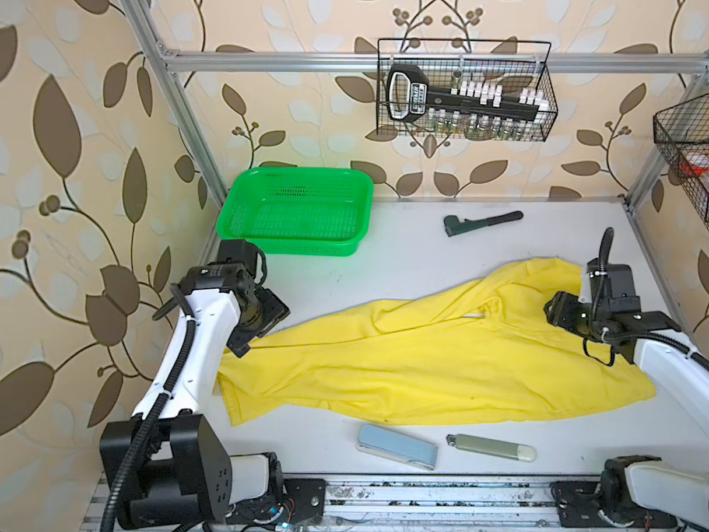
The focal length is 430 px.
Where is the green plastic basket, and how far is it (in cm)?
(274, 211), 120.5 cm
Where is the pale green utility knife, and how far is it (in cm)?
(498, 448), 81.1 cm
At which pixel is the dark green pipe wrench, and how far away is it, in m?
(453, 226), 1.156 m
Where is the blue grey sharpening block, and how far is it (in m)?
(375, 438), 0.787 m
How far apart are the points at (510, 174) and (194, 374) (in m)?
0.970
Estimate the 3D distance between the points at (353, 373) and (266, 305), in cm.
25.2
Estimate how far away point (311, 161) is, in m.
1.166
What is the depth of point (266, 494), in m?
0.644
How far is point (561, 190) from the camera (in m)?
1.243
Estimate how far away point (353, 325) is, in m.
0.960
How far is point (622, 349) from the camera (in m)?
0.626
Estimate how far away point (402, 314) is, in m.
0.982
